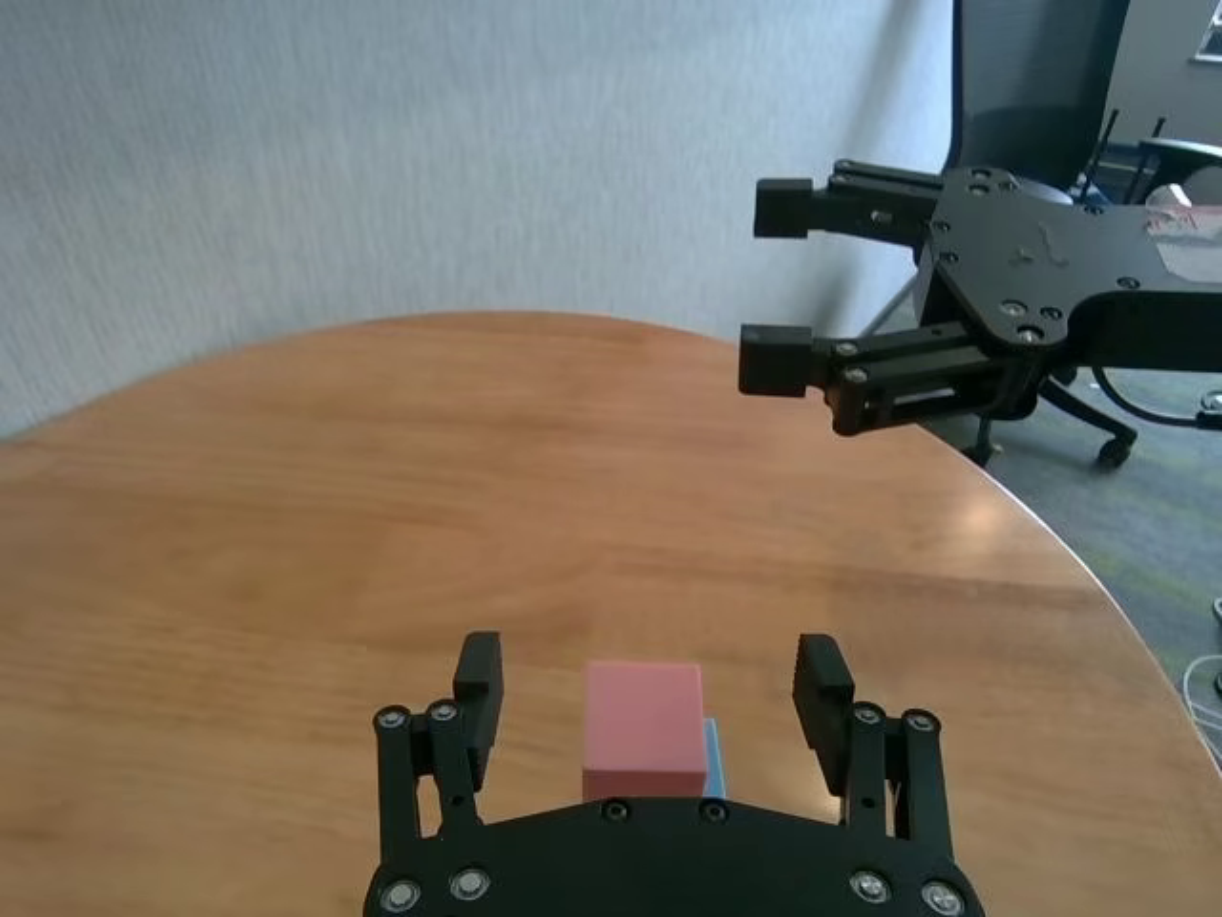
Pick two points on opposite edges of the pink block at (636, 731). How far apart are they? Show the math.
True size ≈ 2.8 cm
Endpoints: (585, 731), (701, 731)
Apparent size = 701 − 585 = 116 px
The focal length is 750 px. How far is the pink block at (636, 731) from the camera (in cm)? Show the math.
Depth = focal length × true size / apparent size = 750 × 2.8 / 116 = 18.1 cm
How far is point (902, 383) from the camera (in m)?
0.179
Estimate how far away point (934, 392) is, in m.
0.183
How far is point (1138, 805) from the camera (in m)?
0.263
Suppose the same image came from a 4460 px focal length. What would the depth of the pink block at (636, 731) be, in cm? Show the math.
Depth = focal length × true size / apparent size = 4460 × 2.8 / 116 = 107.7 cm
